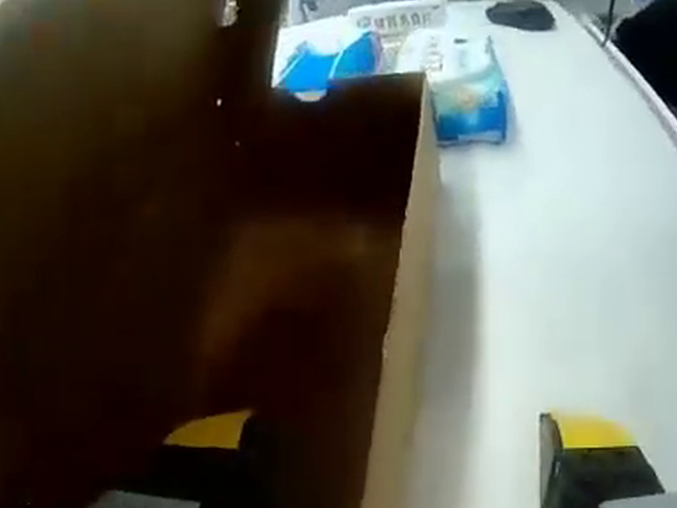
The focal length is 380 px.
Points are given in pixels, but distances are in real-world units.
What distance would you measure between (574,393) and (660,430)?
2.29 inches

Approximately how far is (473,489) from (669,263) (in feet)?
0.62

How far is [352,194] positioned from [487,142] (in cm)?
12.3

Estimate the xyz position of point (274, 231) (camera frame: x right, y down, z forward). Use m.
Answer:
(-0.048, -0.016, 0.278)

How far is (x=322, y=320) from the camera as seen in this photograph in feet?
0.75

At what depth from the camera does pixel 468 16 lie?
46.3 cm

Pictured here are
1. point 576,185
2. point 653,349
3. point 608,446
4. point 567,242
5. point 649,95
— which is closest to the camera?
point 608,446

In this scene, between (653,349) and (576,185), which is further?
(576,185)

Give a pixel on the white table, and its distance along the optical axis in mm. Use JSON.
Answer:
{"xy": [585, 267], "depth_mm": 195}

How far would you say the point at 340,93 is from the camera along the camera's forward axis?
8.57 inches

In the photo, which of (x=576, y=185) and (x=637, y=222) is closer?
(x=637, y=222)

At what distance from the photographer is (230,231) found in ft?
0.86

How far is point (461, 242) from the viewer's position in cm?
23.4

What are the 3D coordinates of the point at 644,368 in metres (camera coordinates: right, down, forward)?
(0.165, 0.065, 0.148)

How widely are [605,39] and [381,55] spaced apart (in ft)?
1.27

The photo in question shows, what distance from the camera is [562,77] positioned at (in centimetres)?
31.6

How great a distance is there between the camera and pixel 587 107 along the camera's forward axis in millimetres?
278

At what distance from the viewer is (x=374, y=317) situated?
0.724 ft

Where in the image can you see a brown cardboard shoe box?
(123, 267)
